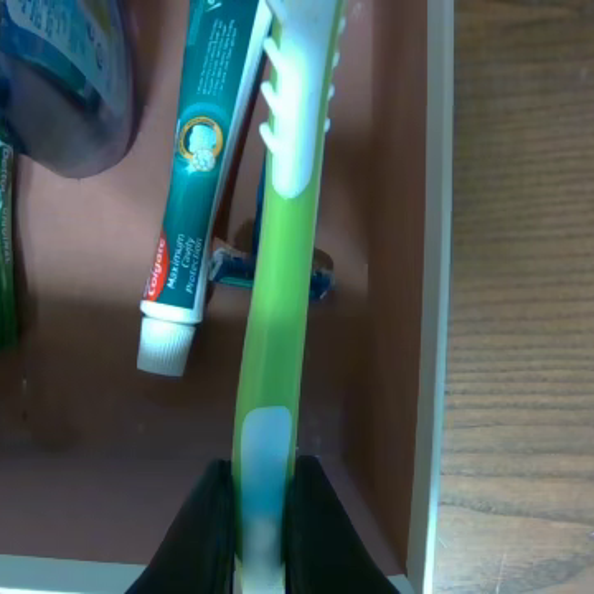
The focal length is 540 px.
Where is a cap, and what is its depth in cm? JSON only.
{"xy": [167, 337], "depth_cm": 17.4}
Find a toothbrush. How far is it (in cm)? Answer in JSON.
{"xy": [296, 25], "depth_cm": 8.4}
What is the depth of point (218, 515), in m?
0.075
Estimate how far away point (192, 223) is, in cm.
17.1
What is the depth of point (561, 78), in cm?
18.3
